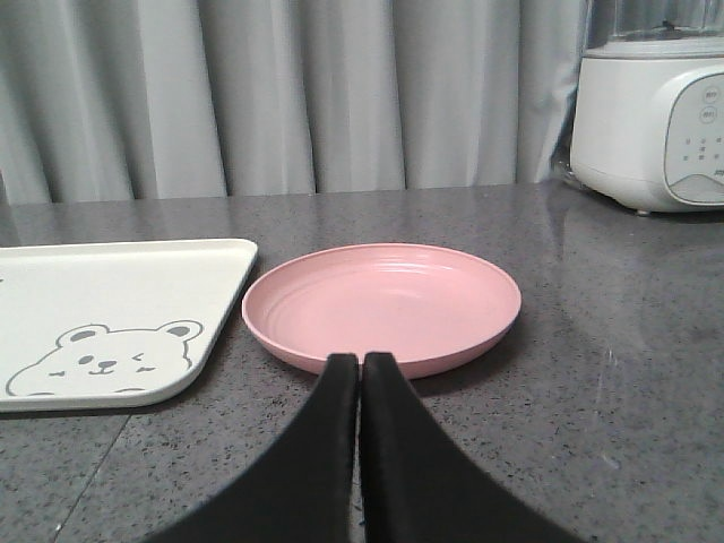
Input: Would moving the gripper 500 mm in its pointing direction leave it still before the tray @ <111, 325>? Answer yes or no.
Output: no
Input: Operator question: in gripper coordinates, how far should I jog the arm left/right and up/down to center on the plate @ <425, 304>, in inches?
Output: You'd move 2.0 in right and 4.7 in down.
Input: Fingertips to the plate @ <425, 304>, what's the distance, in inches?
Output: I estimate 12.4 in.
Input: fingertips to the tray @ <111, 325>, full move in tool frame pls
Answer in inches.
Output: Move 7.4 in left, 5.2 in down and 11.1 in forward.
